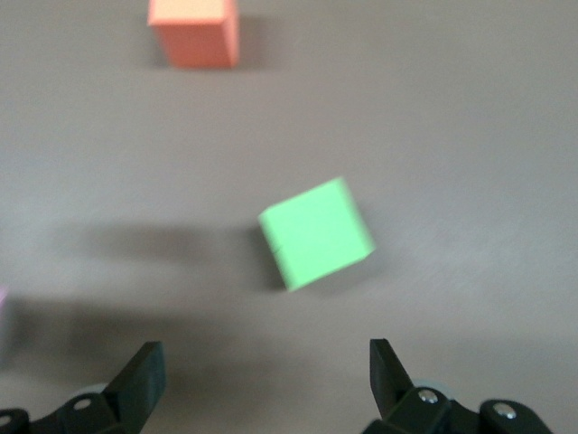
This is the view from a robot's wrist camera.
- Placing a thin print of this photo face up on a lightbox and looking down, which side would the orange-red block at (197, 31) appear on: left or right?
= left
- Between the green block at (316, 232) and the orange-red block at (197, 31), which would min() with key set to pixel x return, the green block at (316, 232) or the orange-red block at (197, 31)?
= the orange-red block
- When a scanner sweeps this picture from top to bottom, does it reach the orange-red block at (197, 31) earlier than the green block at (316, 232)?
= yes
